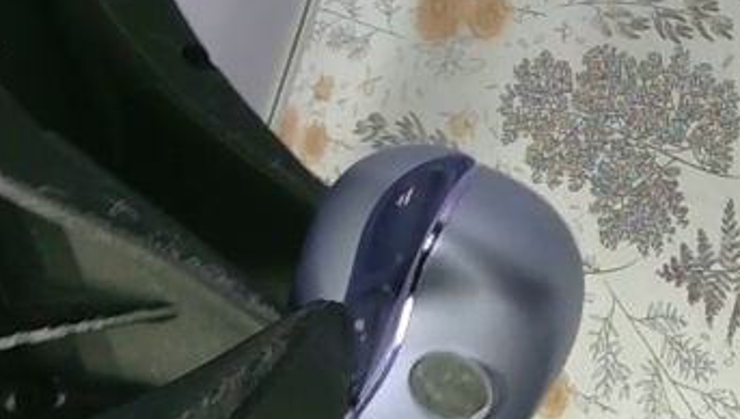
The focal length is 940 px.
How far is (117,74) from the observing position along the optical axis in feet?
0.718

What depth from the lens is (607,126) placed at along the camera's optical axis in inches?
18.81

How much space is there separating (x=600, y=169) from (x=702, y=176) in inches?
2.43

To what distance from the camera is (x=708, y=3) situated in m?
0.435

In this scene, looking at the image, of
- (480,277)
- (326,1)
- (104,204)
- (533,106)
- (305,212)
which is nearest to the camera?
(480,277)

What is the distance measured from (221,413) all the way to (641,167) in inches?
15.27

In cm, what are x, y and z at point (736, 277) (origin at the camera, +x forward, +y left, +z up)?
(41.3, -17.1, -3.2)

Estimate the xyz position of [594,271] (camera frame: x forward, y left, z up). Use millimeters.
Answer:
(476, -117, -32)

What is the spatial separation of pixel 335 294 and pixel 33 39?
0.099m

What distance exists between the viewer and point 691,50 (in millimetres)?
441

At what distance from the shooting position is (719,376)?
0.416 metres

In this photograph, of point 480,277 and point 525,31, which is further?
point 525,31

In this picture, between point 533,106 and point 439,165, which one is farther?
point 533,106

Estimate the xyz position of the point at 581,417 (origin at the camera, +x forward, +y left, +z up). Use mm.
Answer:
(475, -110, -109)

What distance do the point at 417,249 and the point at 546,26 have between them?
38.3 centimetres

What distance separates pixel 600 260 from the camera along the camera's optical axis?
0.475 meters

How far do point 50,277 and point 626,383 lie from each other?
33.0 centimetres

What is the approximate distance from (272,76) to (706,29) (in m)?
0.408

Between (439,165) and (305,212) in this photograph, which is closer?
(439,165)

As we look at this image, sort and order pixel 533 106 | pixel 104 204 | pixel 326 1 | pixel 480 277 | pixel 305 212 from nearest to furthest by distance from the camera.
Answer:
pixel 480 277 → pixel 104 204 → pixel 305 212 → pixel 533 106 → pixel 326 1

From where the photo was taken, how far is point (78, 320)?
191 millimetres

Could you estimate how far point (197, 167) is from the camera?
0.215 meters

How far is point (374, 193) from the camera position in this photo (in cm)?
16.3
